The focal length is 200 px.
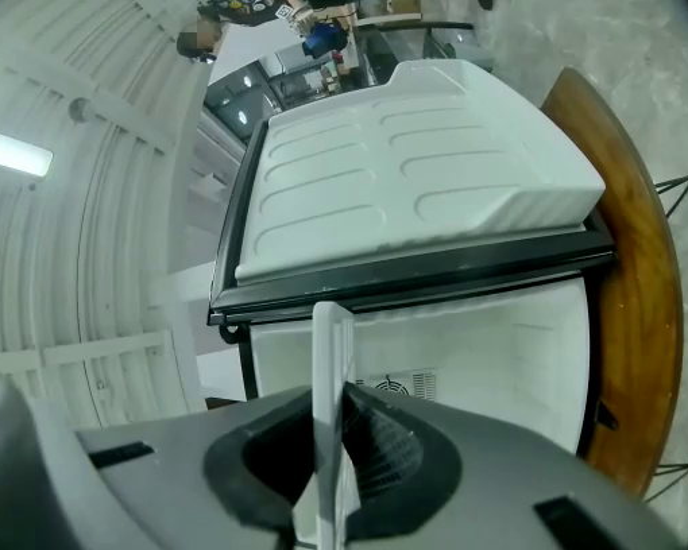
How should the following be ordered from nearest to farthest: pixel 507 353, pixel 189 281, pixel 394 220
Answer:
pixel 394 220 → pixel 507 353 → pixel 189 281

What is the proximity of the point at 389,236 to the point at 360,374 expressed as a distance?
13.36 inches

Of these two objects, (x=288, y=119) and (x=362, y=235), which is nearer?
(x=362, y=235)

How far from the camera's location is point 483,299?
19.4 centimetres

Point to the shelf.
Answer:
(331, 351)

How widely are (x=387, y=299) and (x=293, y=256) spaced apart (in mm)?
94

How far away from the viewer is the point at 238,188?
26.7cm

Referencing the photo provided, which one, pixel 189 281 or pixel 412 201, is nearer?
pixel 412 201

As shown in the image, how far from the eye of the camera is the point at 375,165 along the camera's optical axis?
230 mm

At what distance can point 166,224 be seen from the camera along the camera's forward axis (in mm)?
1401

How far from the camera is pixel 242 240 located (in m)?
0.23

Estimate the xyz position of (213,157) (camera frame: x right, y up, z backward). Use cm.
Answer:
(-349.9, 328.8, -462.6)

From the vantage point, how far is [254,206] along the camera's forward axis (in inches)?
9.91

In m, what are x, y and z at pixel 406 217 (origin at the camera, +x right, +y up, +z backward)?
(0.060, 0.056, -0.192)

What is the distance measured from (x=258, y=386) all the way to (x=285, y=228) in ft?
0.64

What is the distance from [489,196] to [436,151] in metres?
0.09

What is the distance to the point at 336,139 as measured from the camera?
270 millimetres

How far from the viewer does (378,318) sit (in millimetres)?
216
